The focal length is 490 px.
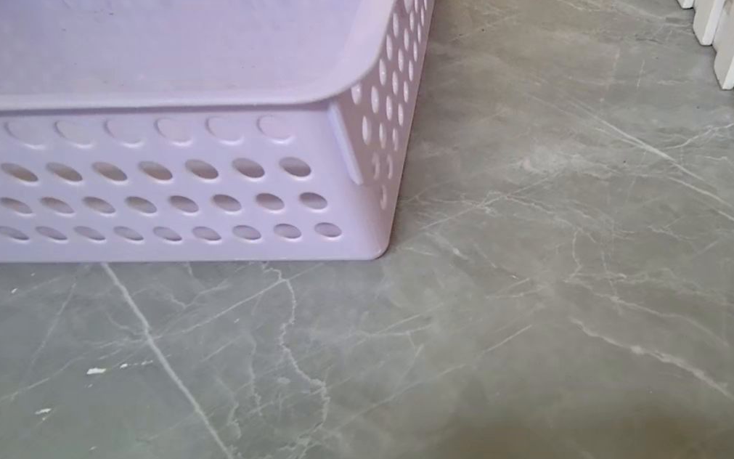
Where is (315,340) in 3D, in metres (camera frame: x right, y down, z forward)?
(-0.016, 0.038, 0.191)

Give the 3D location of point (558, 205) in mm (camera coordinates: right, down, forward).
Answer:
(84, -10, 200)

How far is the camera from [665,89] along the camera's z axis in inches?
8.89

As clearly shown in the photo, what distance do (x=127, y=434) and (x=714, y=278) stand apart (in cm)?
21.5

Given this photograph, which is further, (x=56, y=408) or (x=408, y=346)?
(x=56, y=408)

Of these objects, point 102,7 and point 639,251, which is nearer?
point 639,251

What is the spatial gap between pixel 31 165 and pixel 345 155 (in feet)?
0.341

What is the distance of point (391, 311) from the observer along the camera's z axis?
0.622 feet

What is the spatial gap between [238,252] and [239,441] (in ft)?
0.224

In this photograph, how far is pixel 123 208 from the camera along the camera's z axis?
0.670ft

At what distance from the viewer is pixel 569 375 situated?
157 millimetres

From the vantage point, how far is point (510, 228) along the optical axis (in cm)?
19.8

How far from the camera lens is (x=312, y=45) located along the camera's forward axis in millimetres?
300

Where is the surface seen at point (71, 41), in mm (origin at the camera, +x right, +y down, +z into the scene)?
(-165, -103, 347)

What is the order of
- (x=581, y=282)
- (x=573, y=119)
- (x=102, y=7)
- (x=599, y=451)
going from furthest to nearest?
(x=102, y=7) > (x=573, y=119) > (x=581, y=282) > (x=599, y=451)

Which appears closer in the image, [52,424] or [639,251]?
[639,251]

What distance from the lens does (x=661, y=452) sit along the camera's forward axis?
0.135 metres

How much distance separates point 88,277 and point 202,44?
14.7 centimetres

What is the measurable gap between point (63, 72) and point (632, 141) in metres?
0.312

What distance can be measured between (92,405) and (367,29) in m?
0.152

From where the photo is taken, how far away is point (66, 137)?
0.591ft

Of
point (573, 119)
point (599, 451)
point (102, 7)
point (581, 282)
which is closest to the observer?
point (599, 451)

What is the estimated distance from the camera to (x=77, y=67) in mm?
328
